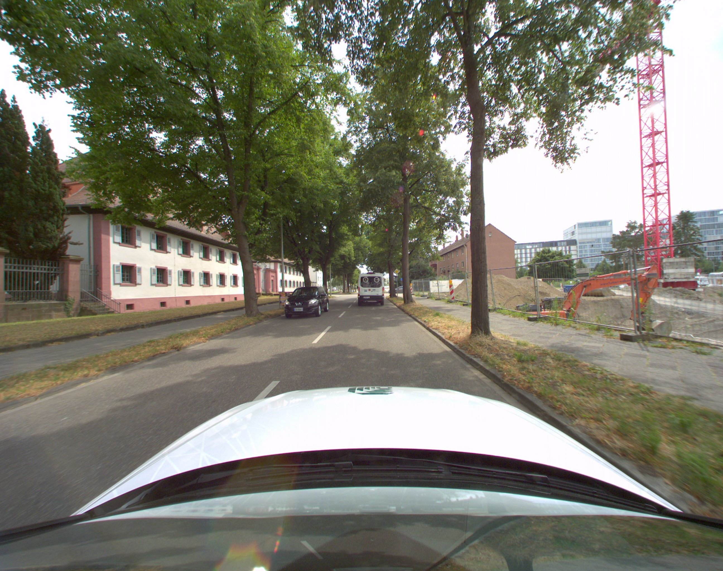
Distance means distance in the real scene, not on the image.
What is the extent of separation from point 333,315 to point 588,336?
1050 centimetres

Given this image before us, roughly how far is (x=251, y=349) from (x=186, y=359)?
1375 mm

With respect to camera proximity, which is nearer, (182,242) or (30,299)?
(30,299)

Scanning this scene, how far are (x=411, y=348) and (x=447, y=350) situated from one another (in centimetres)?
84

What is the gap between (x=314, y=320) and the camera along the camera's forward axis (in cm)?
1234

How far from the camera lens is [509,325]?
8483 millimetres

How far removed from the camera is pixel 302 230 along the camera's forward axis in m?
23.1

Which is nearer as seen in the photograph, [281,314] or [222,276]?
[281,314]

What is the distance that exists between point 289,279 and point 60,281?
45079 mm

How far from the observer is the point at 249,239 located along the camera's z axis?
12.7m

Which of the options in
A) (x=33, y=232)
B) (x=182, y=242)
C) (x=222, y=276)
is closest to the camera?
(x=33, y=232)

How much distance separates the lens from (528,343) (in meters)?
5.69

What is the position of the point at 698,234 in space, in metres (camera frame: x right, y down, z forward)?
(83.82, -12.40, 68.31)

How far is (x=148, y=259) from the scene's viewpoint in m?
22.2

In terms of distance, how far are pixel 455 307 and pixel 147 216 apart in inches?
603

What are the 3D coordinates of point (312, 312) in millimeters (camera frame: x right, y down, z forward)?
(-2797, 1433, 13934)

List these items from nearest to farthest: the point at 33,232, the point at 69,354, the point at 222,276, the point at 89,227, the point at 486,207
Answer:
the point at 486,207 → the point at 69,354 → the point at 33,232 → the point at 89,227 → the point at 222,276

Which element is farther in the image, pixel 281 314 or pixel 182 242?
pixel 182 242

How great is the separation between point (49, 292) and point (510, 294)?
1477 inches

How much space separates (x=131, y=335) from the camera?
9.03 m

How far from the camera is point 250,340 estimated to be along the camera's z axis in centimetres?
804

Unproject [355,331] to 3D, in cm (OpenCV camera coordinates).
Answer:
(-38, 156, 891)

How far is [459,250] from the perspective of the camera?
57628mm
